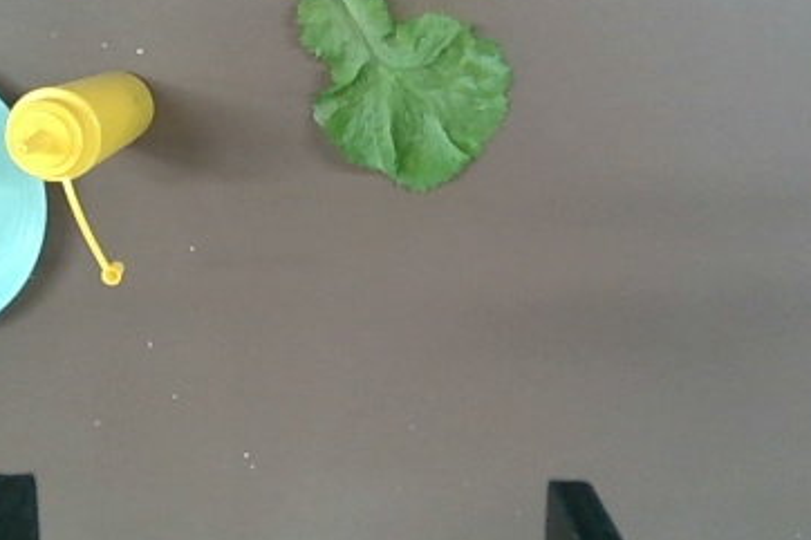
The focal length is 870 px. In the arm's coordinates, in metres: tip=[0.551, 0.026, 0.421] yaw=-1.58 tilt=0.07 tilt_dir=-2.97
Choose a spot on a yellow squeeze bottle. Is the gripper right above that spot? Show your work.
Yellow squeeze bottle: at (66, 126)
Going straight down, the gripper lands at: (327, 160)
Error right in the picture ≈ -0.124 m
Error up in the picture ≈ 0.042 m
Picture right, in the arm's axes = (cos(yaw), sin(yaw)) = (cos(-1.58), sin(-1.58)) = (-0.009, -1.000)
Picture up, in the arm's axes = (-sin(yaw), cos(yaw)) = (1.000, -0.009)
Move = error right · picture right + error up · picture up = -0.124 · (-0.009, -1.000) + 0.042 · (1.000, -0.009) = (0.043, 0.124) m
Goal = tip + move = (0.551, 0.026) + (0.043, 0.124) = (0.594, 0.150) m
Length of the move = √(0.043² + 0.124²) = 0.131 m
Lined up (within 0.02 m)? 0.131 ≥ 0.02, so no
